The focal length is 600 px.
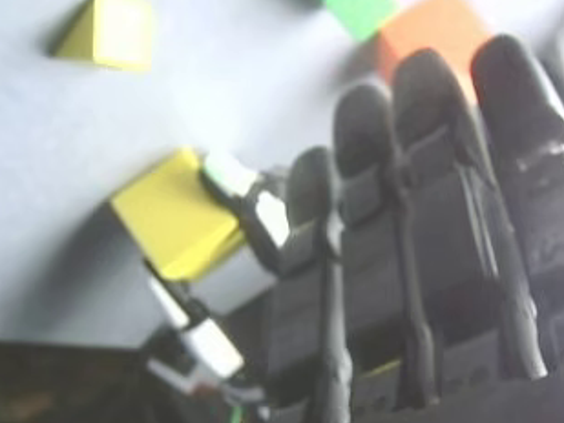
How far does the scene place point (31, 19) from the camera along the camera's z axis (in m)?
0.276

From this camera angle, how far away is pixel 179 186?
41.1 cm

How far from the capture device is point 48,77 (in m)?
0.307

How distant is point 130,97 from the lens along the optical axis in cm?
35.3

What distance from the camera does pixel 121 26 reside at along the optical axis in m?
0.298

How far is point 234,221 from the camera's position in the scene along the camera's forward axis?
0.404 m

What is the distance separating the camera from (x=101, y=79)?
0.329m
